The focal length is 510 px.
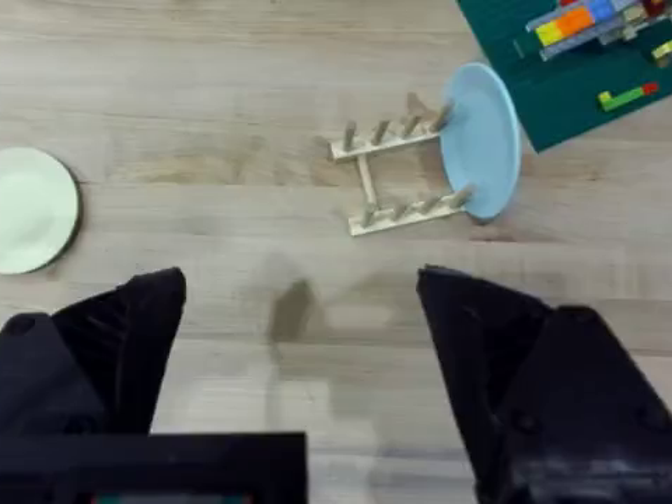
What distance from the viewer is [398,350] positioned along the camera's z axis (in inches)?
17.07

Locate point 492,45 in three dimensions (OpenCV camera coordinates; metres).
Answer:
(0.139, -0.185, 0.467)

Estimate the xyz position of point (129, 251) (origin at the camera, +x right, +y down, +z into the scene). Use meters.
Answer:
(-0.182, -0.001, 0.440)

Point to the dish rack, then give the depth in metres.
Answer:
(406, 177), 0.453 metres

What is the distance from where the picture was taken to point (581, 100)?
461mm

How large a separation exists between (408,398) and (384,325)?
0.062m

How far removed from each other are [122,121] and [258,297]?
0.205 m

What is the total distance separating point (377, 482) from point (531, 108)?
1.126 ft

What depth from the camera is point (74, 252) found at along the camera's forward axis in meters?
0.438

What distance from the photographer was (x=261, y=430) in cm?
42.3

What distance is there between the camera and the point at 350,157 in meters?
0.446

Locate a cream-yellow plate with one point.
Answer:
(17,210)

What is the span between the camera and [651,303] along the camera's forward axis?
17.47 inches

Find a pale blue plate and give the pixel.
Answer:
(485, 140)

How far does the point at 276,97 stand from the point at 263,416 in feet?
0.918

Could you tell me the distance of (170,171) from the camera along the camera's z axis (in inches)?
17.70

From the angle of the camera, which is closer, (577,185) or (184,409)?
(184,409)

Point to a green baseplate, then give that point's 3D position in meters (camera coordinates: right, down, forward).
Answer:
(573, 70), at (0.207, -0.160, 0.464)

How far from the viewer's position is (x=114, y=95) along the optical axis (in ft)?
1.501

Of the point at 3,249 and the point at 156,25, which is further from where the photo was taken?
the point at 156,25
